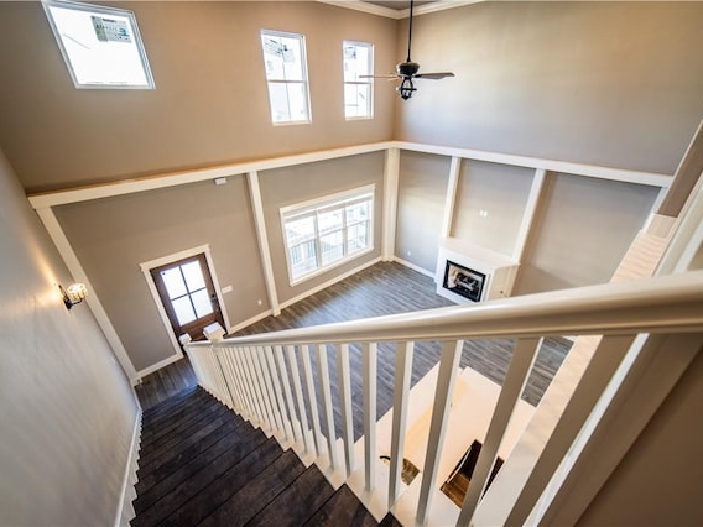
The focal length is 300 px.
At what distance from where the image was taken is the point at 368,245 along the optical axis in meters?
7.51

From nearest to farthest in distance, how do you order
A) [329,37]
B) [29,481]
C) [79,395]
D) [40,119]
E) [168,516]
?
[29,481] < [168,516] < [79,395] < [40,119] < [329,37]

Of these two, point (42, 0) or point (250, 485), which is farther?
point (42, 0)

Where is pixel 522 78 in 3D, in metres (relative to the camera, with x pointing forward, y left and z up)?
(4.61, -2.73, 2.93)

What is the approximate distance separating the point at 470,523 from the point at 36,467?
181 cm

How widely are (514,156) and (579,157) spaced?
0.93 m

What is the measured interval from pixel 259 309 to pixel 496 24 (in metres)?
6.40

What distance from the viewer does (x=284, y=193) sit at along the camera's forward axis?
5.44 metres

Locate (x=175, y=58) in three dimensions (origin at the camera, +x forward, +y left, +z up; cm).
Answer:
(384, 220, 258)

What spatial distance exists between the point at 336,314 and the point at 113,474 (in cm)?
430

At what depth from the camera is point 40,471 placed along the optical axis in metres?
1.38

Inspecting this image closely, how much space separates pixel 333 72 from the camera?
5.35 m

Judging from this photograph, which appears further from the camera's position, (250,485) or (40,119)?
(40,119)

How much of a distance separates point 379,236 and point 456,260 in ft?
7.26

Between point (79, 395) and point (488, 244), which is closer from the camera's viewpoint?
point (79, 395)

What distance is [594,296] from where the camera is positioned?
42 centimetres

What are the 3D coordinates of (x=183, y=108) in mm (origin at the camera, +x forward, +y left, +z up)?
(4072, 2221, 2075)

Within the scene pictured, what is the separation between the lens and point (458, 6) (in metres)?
4.95

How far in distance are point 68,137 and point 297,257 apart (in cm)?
373

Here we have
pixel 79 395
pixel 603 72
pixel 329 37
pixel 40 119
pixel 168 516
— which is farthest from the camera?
pixel 329 37

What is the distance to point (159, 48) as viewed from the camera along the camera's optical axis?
3.71 metres

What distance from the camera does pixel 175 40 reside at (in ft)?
12.4

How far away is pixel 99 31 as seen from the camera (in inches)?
135
